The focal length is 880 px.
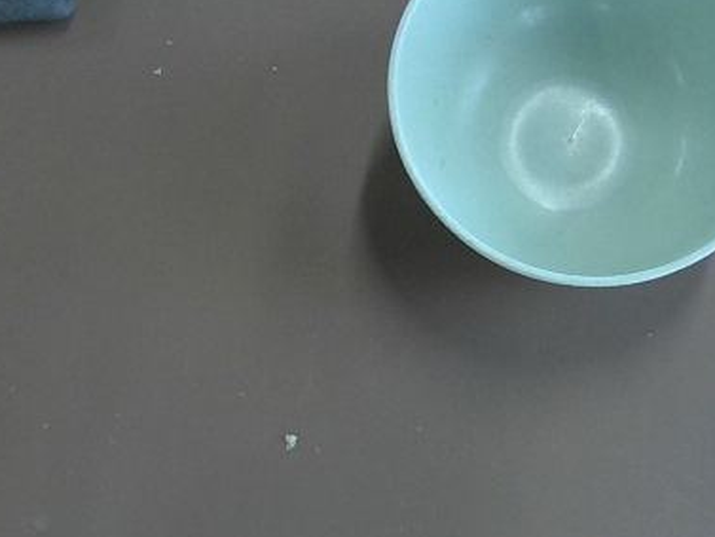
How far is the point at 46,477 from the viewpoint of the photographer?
33.5 cm

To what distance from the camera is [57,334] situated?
345 mm

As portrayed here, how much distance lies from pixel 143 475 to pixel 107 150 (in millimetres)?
128

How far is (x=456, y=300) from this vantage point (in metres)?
0.333

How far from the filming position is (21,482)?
0.335 meters

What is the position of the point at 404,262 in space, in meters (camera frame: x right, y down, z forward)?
(0.018, -0.002, 0.338)

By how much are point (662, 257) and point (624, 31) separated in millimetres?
97

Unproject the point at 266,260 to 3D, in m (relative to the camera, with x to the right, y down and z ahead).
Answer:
(-0.035, -0.003, 0.343)

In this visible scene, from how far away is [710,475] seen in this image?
31.1cm

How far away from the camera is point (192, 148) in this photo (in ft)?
1.166

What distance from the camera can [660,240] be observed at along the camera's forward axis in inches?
11.57

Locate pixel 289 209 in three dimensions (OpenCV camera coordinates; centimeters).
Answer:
(-2.6, -2.3, 34.7)

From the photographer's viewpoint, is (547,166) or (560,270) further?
(547,166)

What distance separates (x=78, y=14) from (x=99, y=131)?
0.051m

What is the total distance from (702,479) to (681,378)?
38 mm

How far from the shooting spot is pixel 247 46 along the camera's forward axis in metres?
0.362

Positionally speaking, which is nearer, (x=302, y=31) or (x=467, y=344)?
(x=467, y=344)

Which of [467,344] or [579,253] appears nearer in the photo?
[579,253]

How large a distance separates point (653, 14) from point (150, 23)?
0.646 ft

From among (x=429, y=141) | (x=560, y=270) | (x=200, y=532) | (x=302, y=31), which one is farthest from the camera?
(x=302, y=31)

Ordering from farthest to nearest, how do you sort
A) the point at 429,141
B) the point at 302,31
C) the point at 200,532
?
the point at 302,31 > the point at 200,532 > the point at 429,141

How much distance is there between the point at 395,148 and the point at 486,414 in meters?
0.109

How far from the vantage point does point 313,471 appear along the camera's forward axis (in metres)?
0.326
